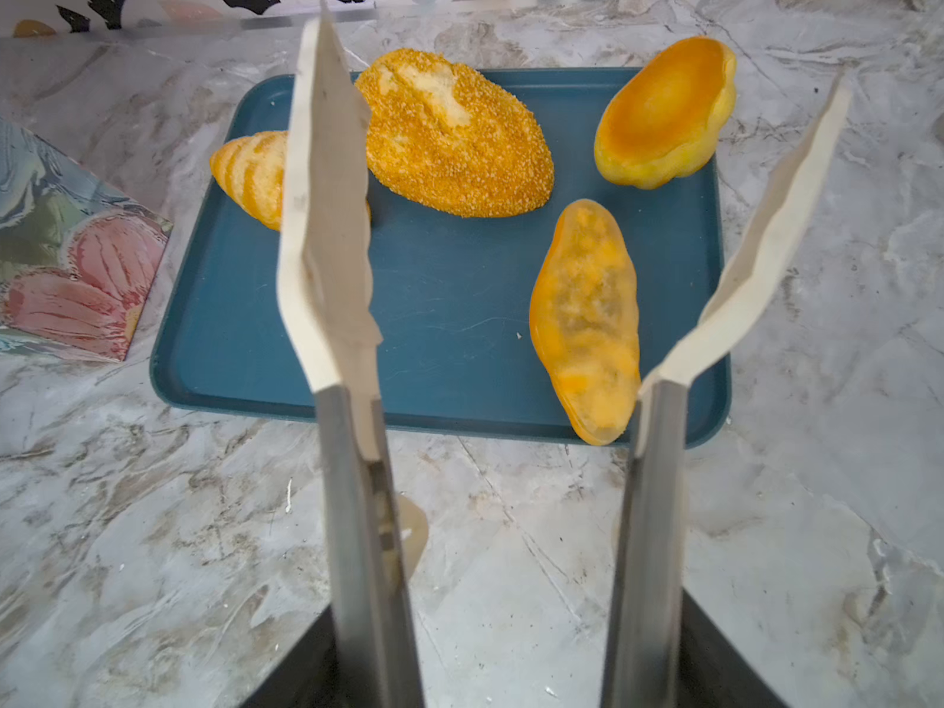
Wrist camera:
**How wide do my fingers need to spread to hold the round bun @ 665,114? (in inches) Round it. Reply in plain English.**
To fit around the round bun @ 665,114, the fingers should spread 3 in.

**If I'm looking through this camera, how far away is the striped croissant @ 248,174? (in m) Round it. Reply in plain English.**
The z-distance from the camera to the striped croissant @ 248,174 is 0.26 m.

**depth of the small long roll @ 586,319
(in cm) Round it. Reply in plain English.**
The small long roll @ 586,319 lies at roughly 22 cm from the camera.

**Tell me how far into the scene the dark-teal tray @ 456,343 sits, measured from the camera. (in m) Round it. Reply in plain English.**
The estimated depth of the dark-teal tray @ 456,343 from the camera is 0.26 m.

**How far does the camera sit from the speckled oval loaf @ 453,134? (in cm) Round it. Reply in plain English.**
Relative to the camera, the speckled oval loaf @ 453,134 sits at a depth of 25 cm.

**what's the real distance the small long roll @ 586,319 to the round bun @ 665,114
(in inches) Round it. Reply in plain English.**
A string stretched from the small long roll @ 586,319 to the round bun @ 665,114 would measure 5 in.

